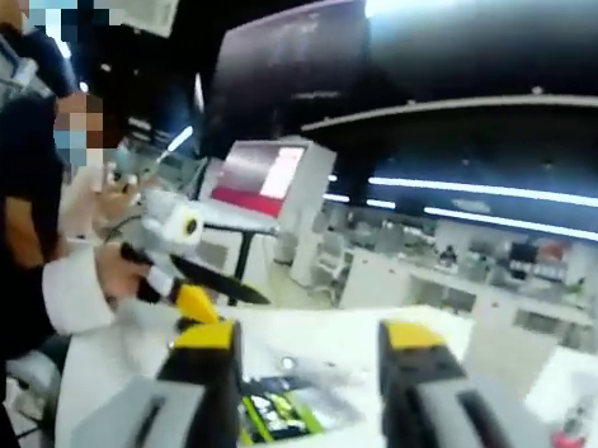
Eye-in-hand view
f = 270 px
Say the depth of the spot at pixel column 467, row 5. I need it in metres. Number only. 1.21
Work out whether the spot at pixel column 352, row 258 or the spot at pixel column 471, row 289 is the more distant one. spot at pixel column 352, row 258
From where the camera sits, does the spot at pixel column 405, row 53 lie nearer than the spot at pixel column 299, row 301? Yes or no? Yes
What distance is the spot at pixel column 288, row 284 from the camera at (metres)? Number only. 3.71
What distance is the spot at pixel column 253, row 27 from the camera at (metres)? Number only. 0.75
